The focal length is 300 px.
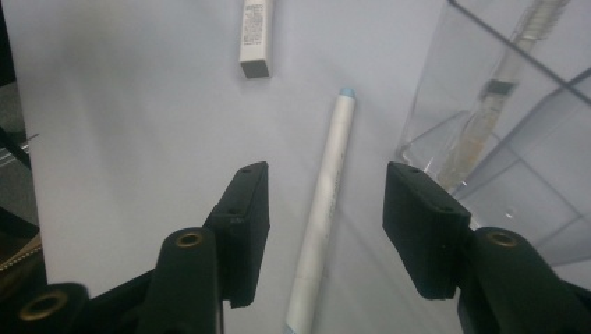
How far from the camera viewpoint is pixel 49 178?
0.661 feet

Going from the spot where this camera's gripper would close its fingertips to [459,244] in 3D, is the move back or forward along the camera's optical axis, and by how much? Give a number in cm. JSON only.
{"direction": "back", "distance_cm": 4.3}

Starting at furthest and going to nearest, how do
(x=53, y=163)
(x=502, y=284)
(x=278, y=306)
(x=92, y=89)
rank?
(x=92, y=89) → (x=53, y=163) → (x=278, y=306) → (x=502, y=284)

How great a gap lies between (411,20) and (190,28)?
0.583ft

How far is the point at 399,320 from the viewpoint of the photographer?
0.144m

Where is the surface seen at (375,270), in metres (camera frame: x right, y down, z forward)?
(0.041, 0.054, 0.155)

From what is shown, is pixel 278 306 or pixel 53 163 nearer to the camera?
pixel 278 306

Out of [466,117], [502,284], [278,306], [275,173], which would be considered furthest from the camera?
[275,173]

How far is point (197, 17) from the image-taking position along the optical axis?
0.841 ft

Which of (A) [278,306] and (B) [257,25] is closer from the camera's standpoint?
(A) [278,306]

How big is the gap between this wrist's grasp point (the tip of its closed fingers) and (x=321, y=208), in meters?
0.052

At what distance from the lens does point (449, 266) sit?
7.1cm

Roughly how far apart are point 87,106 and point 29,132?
0.044 m

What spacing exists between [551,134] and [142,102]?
0.233 m

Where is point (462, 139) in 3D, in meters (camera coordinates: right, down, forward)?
(0.066, -0.011, 0.120)

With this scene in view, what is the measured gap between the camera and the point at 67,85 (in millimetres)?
238

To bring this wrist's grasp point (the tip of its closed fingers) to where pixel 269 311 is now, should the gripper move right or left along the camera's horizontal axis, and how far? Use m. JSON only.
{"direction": "left", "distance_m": 0.022}

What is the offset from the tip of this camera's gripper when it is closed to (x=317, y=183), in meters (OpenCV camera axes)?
(0.003, 0.003, 0.058)

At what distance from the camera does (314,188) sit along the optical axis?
7.02 inches

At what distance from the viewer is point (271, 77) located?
218 millimetres

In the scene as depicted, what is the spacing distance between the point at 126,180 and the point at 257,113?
0.095 m

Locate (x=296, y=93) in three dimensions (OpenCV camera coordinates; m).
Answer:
(0.000, -0.050, 0.210)

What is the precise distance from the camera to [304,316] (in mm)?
140

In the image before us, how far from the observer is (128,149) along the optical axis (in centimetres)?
20.5

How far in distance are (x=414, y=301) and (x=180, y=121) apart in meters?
0.180

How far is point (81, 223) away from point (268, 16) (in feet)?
0.614

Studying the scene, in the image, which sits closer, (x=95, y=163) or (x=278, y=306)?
(x=278, y=306)
